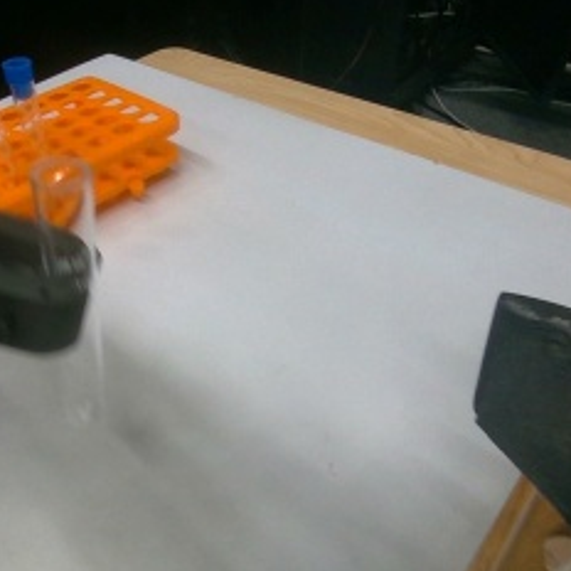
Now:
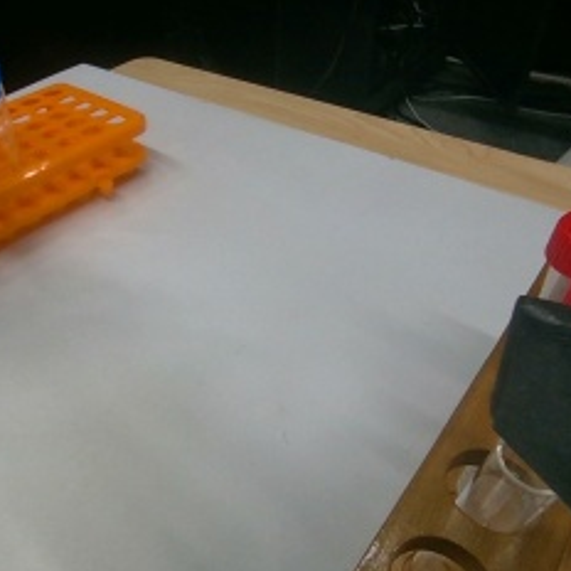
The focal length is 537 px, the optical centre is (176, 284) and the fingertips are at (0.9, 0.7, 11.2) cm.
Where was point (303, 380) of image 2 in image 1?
[349, 405]
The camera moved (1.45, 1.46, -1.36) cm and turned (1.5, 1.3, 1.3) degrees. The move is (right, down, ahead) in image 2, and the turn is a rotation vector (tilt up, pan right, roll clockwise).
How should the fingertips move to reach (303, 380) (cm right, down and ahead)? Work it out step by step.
In image 1: (349, 405)
Lens distortion: small
Without the rotation = (349, 405) rotated by (-1.5, -1.3, -1.3) degrees = (340, 415)
Disparity in x = 340 − 303 = 37 px
Pixels from centre = 340 − 176 = 164 px
Depth = (focal length × move right − pixels from centre × move ahead) ÷ disparity = (537 × 1.45 − 164 × (-1.36)) ÷ 37 = (778.65 − (-223.04)) ÷ 37 = 1001.69 ÷ 37 = 27.1 cm
Right of the camera = (x − centre x) × depth ÷ focal length = (303 − 176) × 27.1 ÷ 537 = 6.4 cm
Down from the camera = (y − centre y) × depth ÷ focal length = (380 − 284) × 27.1 ÷ 537 = 4.8 cm
Offset = (right, down, depth) − fingertips = (6.4, 4.8, 27.1) − (0.9, 0.7, 11.2) = (5.5, 4.1, 15.9) cm
Would the fingertips close on that exact spot? no
